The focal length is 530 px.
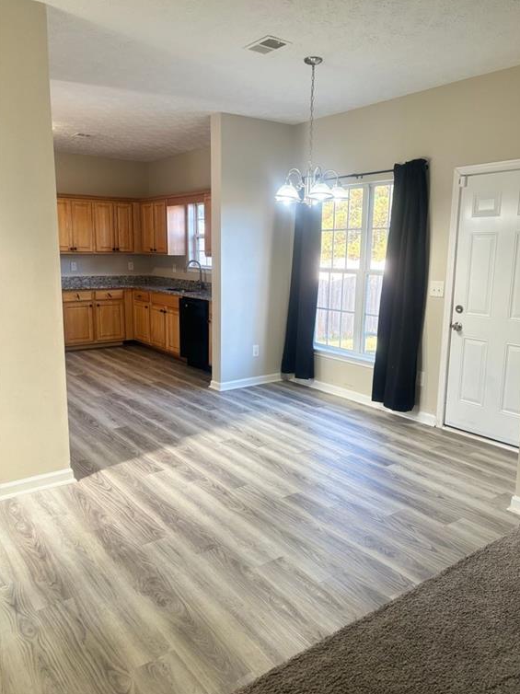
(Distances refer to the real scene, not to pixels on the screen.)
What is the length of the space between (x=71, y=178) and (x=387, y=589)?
23.7 ft

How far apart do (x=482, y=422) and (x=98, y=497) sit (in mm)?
3008

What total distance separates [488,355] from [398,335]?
797 mm

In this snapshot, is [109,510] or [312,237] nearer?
[109,510]

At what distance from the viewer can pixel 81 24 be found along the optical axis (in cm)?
317

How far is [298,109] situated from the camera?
5.04m

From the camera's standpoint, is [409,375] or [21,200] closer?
[21,200]

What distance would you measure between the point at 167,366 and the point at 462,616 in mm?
5060

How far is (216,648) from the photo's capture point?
205cm

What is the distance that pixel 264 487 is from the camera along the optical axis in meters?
3.42

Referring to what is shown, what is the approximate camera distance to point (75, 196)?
7471mm

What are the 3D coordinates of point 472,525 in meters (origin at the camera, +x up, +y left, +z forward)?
(-1.01, -1.20, 2.98)

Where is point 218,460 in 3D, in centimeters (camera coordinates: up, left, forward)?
(-83, 30, 384)

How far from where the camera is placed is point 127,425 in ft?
14.9

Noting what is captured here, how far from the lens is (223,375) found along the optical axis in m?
5.66

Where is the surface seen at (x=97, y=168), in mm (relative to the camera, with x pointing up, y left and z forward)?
(2683, 2455, 7915)

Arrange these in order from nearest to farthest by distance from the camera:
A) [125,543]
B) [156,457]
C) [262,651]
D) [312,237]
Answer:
1. [262,651]
2. [125,543]
3. [156,457]
4. [312,237]

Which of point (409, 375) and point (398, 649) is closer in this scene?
point (398, 649)

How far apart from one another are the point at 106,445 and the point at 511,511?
2.87m

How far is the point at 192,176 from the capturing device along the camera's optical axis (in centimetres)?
727

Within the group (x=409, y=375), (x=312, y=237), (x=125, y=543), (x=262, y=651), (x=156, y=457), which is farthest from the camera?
(x=312, y=237)

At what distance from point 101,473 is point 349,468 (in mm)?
1721

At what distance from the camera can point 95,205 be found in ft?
25.2
